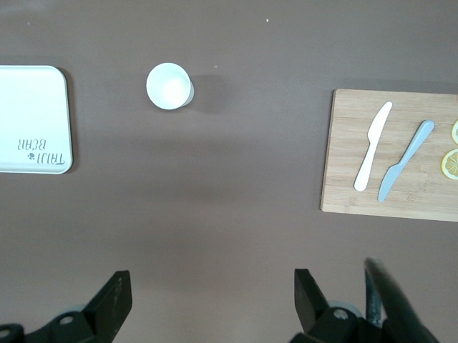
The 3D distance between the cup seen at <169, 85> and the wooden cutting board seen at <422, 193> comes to 52.2 centimetres.
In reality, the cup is 7.3 centimetres wide.
